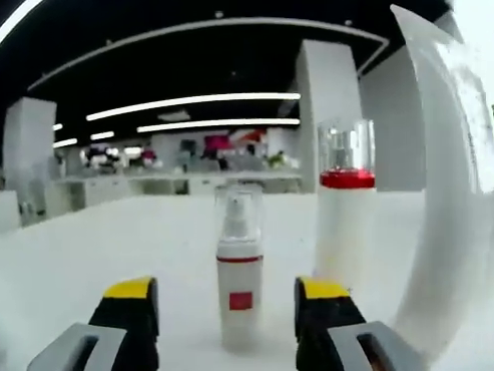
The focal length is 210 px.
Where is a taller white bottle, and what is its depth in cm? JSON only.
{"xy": [345, 227], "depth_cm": 13.2}
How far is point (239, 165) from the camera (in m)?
4.149
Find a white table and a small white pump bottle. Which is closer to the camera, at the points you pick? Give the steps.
White table: pixel (109, 259), depth ≈ 28.1 cm
Small white pump bottle: pixel (238, 270), depth ≈ 12.2 cm
Comparison: 12.2 < 28.1
Closer to the camera: small white pump bottle
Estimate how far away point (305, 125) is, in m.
2.692
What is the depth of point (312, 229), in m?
0.416
